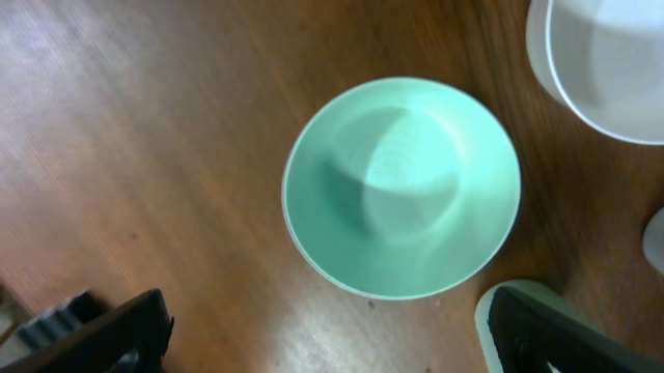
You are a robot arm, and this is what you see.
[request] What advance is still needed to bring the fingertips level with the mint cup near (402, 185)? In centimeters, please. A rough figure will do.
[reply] Roughly 12 centimeters ahead of the tips.
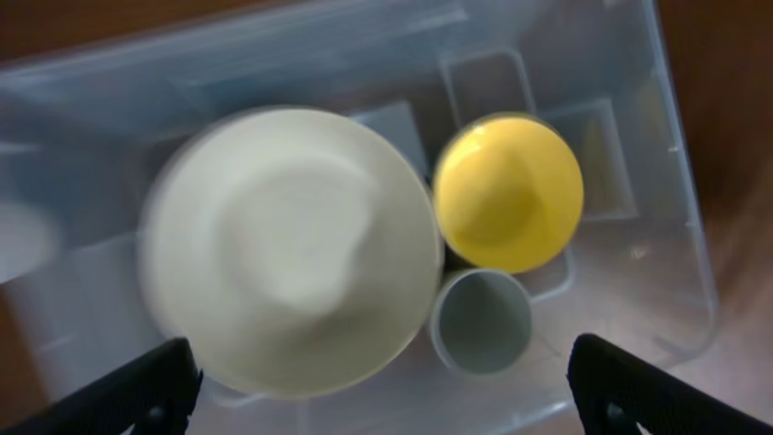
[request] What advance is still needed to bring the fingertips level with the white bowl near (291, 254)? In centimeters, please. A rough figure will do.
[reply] Roughly 20 centimeters ahead of the tips.
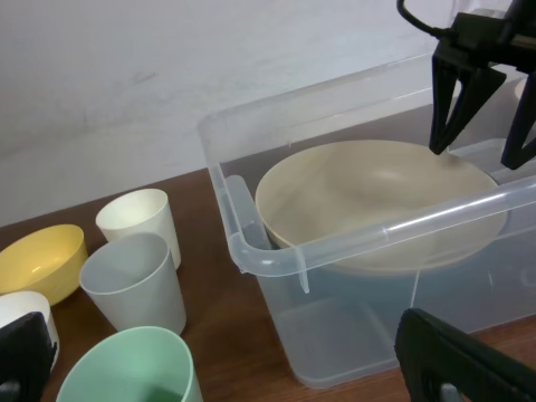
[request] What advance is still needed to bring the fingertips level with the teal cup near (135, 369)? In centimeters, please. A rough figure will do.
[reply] Roughly 9 centimeters ahead of the tips.
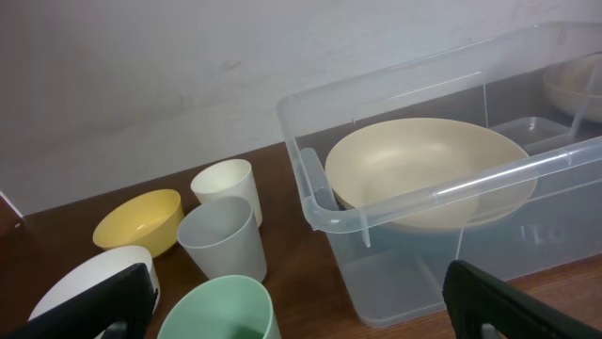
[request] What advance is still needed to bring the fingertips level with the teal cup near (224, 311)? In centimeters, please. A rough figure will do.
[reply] Roughly 9 centimeters ahead of the tips.
